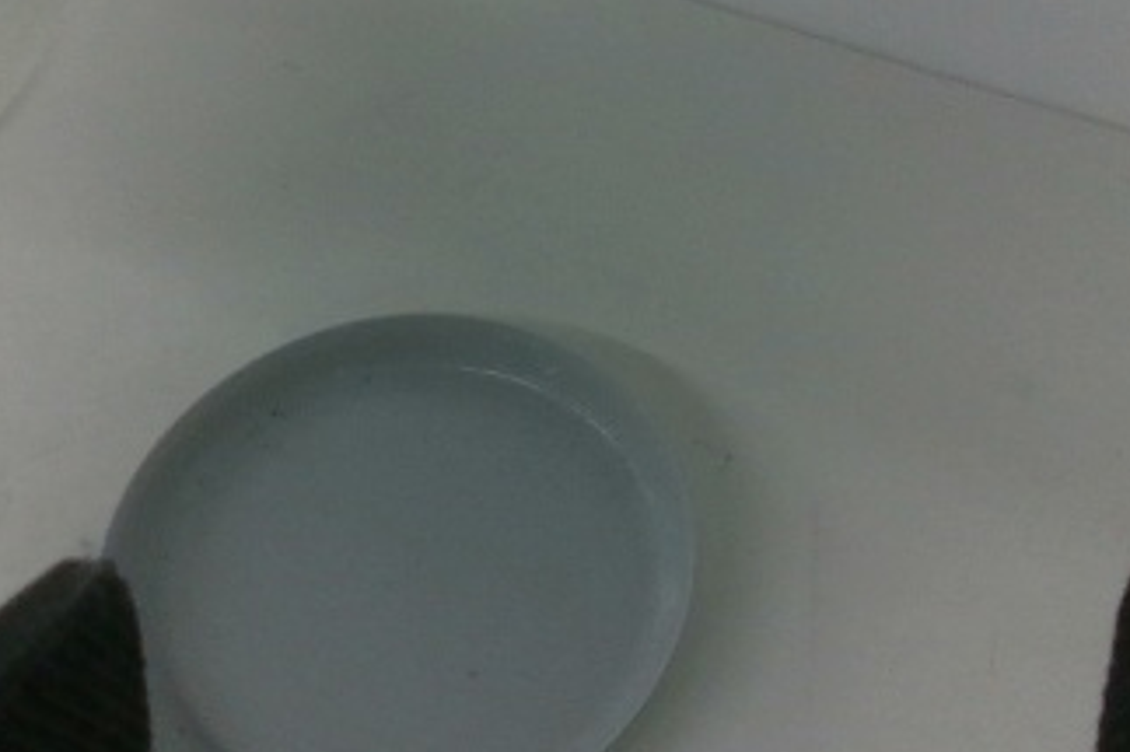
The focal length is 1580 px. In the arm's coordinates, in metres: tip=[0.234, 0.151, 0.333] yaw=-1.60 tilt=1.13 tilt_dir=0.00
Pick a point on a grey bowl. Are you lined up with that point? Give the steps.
Grey bowl: pixel (407, 578)
Spot straight below the gripper: below the image
Gap right in the image ~ -0.072 m
Gap up in the image ~ 0.223 m
Image right, in the arm's axes = (cos(yaw), sin(yaw)) = (cos(-1.60), sin(-1.60)) = (-0.029, -1.000)
Image up, in the arm's axes = (-sin(yaw), cos(yaw)) = (1.000, -0.029)
Move = gap right * image right + gap up * image up = -0.072 * (-0.029, -1.000) + 0.223 * (1.000, -0.029) = (0.225, 0.066) m
New position = tip + move = (0.234, 0.151) + (0.225, 0.066) = (0.459, 0.217) m
Length of the move = sqrt(0.225**2 + 0.066**2) = 0.234 m
Lined up (within 0.02 m)? 0.234 >= 0.02, so no
